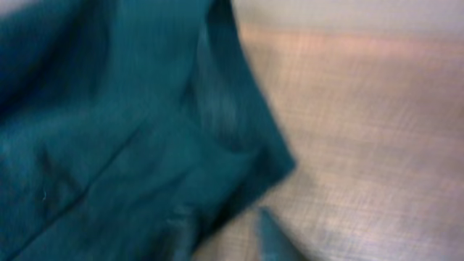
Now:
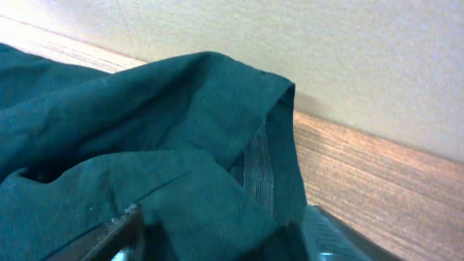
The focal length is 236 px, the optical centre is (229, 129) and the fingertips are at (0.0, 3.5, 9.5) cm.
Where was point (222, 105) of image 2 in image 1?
[148, 32]
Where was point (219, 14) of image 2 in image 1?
out of view
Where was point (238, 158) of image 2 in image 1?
[187, 85]
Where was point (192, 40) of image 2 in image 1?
out of view
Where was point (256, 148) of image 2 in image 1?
[203, 71]
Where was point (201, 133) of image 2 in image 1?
[136, 70]
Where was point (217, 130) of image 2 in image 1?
[153, 62]
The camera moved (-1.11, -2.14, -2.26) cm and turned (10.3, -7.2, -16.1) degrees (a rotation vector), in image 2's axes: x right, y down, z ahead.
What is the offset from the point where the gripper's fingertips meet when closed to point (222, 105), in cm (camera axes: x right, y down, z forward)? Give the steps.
Match in image 1: (148, 32)
Lens distortion: small
With the camera's turn undone = (148, 32) rotated by (-10.3, 7.2, 16.1) degrees = (205, 67)
Parallax in y = 67 − 105 = -38 px
Pixels from centre = 67 − 129 = -62 px
Depth = (focal length × move down − pixels from centre × move ahead) / parallax = (236 × (-2.14) − (-62) × (-2.26)) / (-38) = (-505.04 − 140.12) / (-38) = -645.16 / (-38) = 17.0 cm
Right of the camera = (x − centre x) × depth / focal length = (222 − 229) × 17.0 / 236 = -0.5 cm
Down from the camera = (y − centre y) × depth / focal length = (105 − 129) × 17.0 / 236 = -1.7 cm
Offset = (right, down, depth) − fingertips = (-0.5, -1.7, 17.0) − (0.0, 3.5, 9.5) = (-0.5, -5.2, 7.5) cm
Between the fingers? no
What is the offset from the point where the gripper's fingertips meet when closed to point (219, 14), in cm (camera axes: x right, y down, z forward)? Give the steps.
Match in image 1: out of view, so can't triangulate
Depth ≈ 19.8 cm
Right of the camera ≈ -0.9 cm
Down from the camera ≈ -9.8 cm
Offset = (right, down, depth) − fingertips = (-0.9, -9.8, 19.8) − (0.0, 3.5, 9.5) = (-0.9, -13.3, 10.3) cm
Between the fingers? no
